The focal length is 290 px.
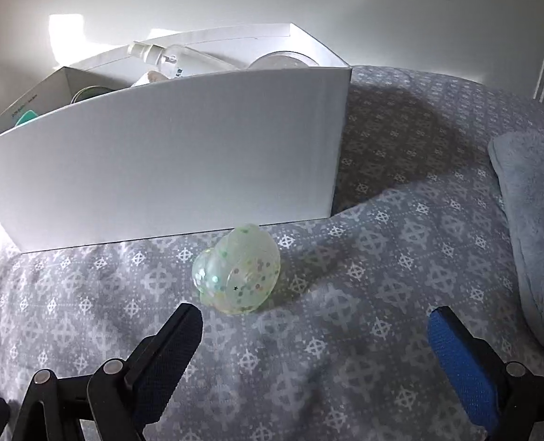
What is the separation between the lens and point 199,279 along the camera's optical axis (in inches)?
5.87

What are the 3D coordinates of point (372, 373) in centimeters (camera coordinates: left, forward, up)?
(-5.0, 13.0, -8.1)

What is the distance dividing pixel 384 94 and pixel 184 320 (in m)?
0.416

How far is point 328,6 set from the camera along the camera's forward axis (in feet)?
2.851

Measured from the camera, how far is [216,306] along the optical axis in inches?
6.02

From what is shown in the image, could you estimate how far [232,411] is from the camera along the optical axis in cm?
12.7

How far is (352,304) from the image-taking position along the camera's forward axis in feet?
0.526

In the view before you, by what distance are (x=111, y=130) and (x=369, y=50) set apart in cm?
118.1

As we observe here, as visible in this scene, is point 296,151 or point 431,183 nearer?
point 296,151

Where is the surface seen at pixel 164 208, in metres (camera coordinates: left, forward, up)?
(0.075, 0.192, 0.008)

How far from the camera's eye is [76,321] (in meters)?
0.158

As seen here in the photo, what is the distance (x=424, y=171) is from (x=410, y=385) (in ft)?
0.668

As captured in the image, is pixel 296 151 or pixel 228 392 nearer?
pixel 228 392

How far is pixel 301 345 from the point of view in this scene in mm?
146

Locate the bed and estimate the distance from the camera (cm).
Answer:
(358, 423), 11.2 cm

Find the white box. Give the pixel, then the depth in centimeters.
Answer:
(161, 162), 16.5 centimeters

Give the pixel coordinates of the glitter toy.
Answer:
(236,269)

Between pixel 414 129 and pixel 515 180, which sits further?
pixel 414 129

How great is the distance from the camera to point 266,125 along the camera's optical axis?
156 mm

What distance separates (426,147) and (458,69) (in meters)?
1.251
